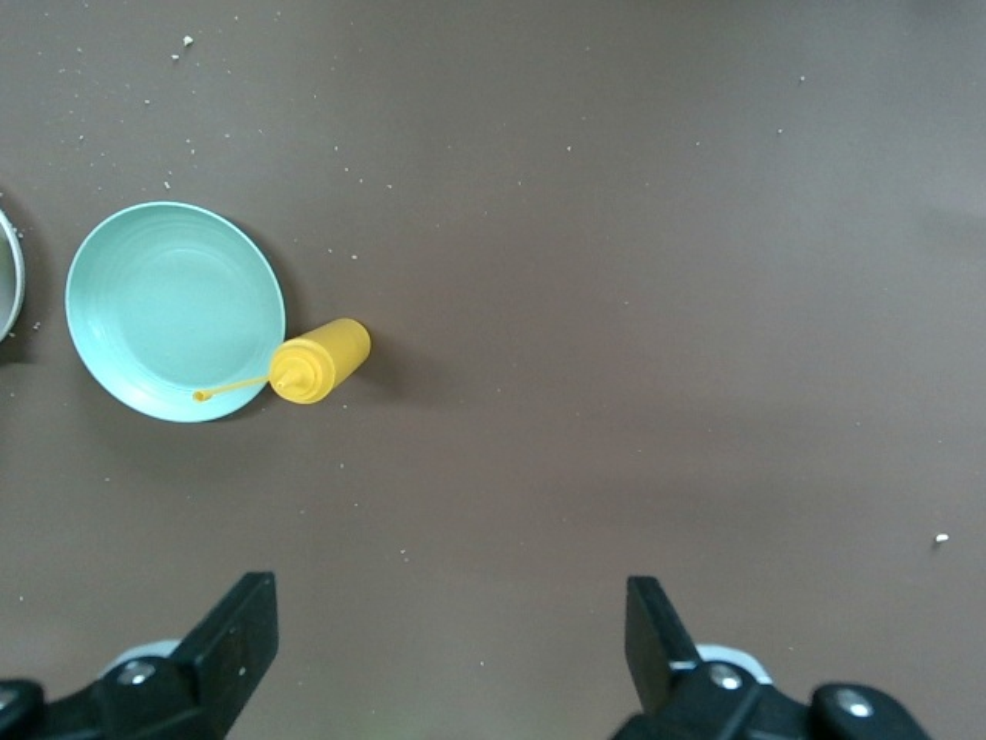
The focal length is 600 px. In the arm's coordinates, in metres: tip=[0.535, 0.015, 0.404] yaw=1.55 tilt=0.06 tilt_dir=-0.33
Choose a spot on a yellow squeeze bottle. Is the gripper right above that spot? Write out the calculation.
Yellow squeeze bottle: at (310, 366)
Going straight down, the gripper lands at: (488, 362)
Gap right in the image ≈ -0.123 m
Gap up in the image ≈ 0.020 m
Image right, in the arm's axes = (cos(yaw), sin(yaw)) = (cos(1.55), sin(1.55)) = (0.021, 1.000)
Image up, in the arm's axes = (-sin(yaw), cos(yaw)) = (-1.000, 0.021)
Move = gap right · image right + gap up · image up = -0.123 · (0.021, 1.000) + 0.020 · (-1.000, 0.021) = (-0.023, -0.123) m
Target = tip + move = (0.535, 0.015) + (-0.023, -0.123) = (0.512, -0.108) m
Length of the move = √((-0.023)² + (-0.123)²) = 0.125 m
Lined up (within 0.02 m)? 0.125 ≥ 0.02, so no
